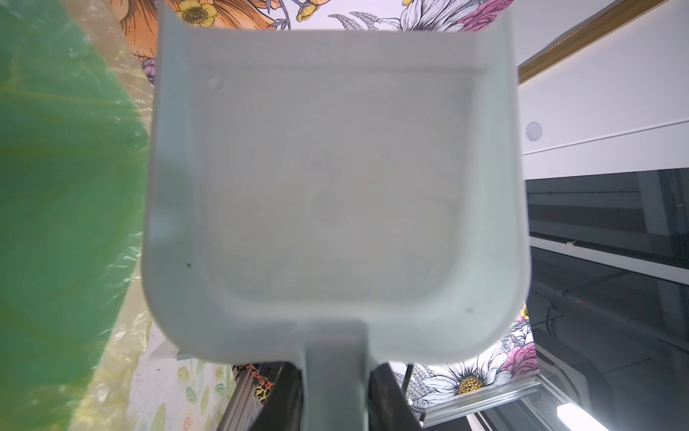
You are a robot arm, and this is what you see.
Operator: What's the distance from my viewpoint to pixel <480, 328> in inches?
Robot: 3.3
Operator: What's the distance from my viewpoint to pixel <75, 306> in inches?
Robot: 4.4
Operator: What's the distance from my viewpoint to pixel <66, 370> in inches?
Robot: 3.7
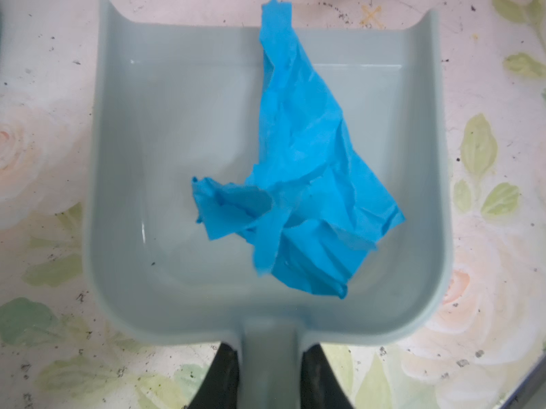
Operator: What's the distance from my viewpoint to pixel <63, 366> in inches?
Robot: 6.5
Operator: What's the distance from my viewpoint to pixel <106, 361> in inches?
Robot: 6.6
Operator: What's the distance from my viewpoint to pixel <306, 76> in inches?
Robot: 3.3
